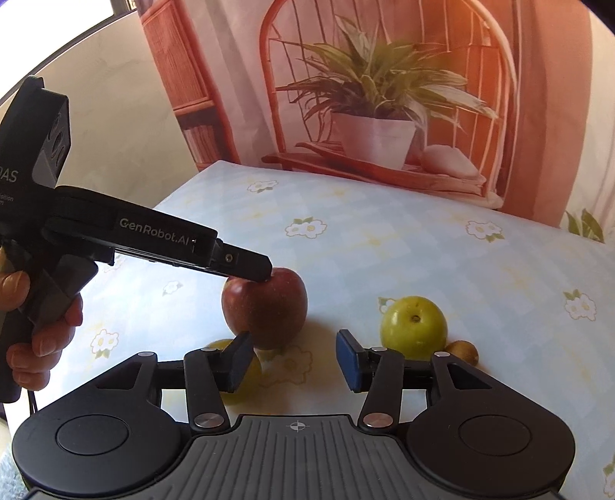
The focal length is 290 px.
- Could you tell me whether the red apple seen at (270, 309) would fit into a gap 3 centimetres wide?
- no
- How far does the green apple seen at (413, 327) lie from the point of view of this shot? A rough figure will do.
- 16 centimetres
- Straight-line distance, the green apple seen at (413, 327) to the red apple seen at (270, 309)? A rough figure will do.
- 9 centimetres
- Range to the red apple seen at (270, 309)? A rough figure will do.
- 18 centimetres
